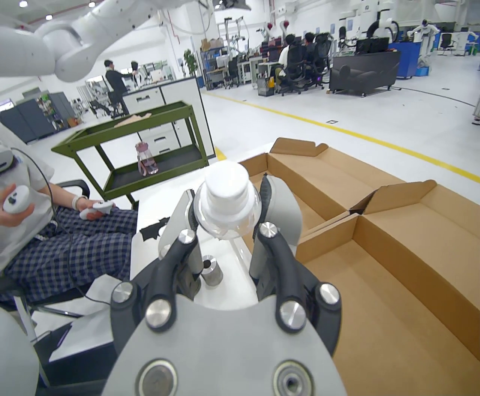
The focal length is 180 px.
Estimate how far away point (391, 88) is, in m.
3.18
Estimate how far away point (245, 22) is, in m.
5.47
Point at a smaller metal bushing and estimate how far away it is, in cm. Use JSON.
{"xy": [212, 274], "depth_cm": 32.1}
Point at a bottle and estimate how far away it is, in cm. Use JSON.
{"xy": [147, 165], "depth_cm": 124.3}
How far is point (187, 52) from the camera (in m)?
5.57
